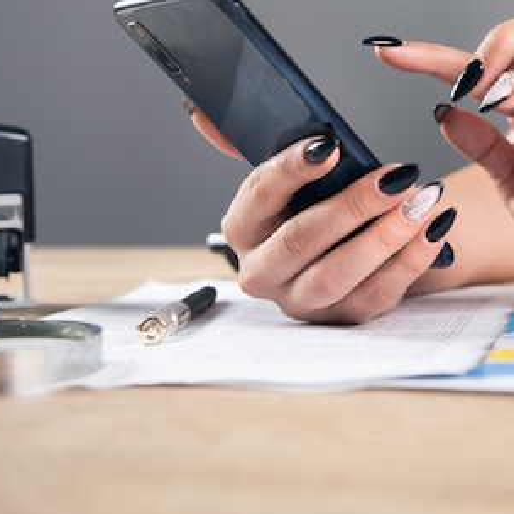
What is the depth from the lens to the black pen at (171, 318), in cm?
69.7
